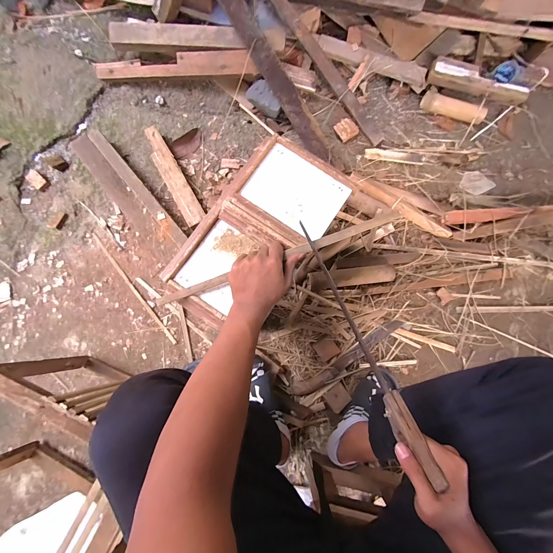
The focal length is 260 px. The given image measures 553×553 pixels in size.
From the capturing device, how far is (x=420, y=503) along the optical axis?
0.301 metres

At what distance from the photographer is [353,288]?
748 millimetres

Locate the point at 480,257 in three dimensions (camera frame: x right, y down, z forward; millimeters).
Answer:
(586, -54, 735)

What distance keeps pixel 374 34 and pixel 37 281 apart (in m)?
1.277

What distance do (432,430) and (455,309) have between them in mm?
416

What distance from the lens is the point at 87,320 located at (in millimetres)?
746

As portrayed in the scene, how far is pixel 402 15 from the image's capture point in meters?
0.687

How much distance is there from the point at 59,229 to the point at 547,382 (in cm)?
119.1

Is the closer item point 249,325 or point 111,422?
point 111,422

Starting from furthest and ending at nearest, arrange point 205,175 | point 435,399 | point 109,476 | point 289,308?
point 205,175 → point 289,308 → point 435,399 → point 109,476

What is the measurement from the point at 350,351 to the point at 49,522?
0.893 m

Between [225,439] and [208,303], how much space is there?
0.235 meters

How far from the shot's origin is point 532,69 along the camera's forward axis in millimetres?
783

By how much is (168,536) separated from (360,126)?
3.064 feet

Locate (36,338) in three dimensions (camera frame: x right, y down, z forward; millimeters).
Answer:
(-693, 179, 739)

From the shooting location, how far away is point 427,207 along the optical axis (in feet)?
2.442

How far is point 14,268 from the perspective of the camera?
77.5 centimetres

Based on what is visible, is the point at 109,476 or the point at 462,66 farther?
the point at 462,66

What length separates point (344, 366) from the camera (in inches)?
28.02

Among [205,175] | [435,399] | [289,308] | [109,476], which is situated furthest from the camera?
[205,175]

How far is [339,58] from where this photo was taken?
2.647ft

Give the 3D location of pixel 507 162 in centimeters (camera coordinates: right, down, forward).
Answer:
(70.5, -34.8, 78.1)
